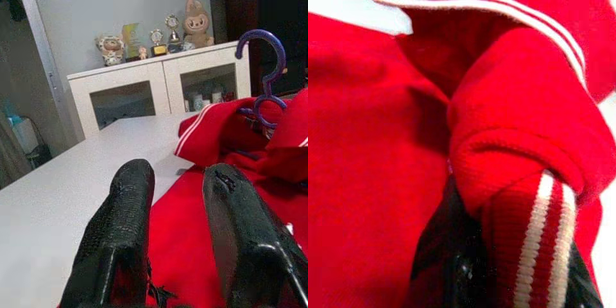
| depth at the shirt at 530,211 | 5.2 centimetres. |
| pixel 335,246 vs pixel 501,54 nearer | Pixel 501,54. |
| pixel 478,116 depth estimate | 6.0 centimetres. |
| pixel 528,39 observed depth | 7.5 centimetres. |
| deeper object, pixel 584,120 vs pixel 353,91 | Pixel 353,91. |
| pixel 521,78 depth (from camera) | 6.3 centimetres. |
